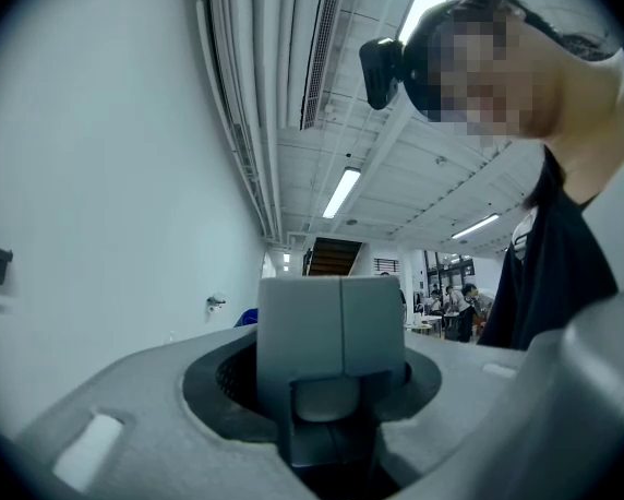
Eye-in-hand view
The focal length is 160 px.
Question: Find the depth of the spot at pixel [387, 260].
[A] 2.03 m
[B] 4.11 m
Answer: [B]

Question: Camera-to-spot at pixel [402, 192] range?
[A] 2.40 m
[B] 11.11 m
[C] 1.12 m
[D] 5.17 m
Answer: [A]

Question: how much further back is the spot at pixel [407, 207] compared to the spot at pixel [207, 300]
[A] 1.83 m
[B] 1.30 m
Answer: [B]

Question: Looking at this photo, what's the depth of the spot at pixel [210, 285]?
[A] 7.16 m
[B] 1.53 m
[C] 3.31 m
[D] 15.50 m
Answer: [B]

